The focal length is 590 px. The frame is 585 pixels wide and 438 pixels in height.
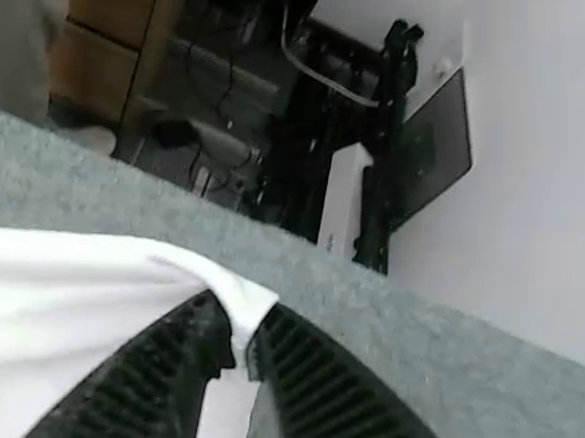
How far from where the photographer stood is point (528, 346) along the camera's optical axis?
412 millimetres

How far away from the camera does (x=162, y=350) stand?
110 mm

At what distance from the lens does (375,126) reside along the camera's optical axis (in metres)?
1.300

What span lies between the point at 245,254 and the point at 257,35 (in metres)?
1.287

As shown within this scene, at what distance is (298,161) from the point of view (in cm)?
131.5

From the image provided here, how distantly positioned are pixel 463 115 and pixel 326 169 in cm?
34.9

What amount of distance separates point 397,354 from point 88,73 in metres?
0.941

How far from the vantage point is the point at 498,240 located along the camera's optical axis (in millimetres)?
859

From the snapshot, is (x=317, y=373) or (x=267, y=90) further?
(x=267, y=90)

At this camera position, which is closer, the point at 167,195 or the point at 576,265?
the point at 167,195

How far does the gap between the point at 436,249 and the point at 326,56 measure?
670 mm

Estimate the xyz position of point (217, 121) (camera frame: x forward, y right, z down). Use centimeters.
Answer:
(136.3, -17.4, -22.7)

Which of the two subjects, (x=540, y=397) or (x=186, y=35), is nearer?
(x=540, y=397)

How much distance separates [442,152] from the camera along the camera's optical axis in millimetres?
1074

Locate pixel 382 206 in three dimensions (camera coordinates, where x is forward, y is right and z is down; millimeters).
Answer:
(1168, 174, -24)

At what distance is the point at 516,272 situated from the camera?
2.637 feet

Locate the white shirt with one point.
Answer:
(12, 329)

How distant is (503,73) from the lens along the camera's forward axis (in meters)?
0.993
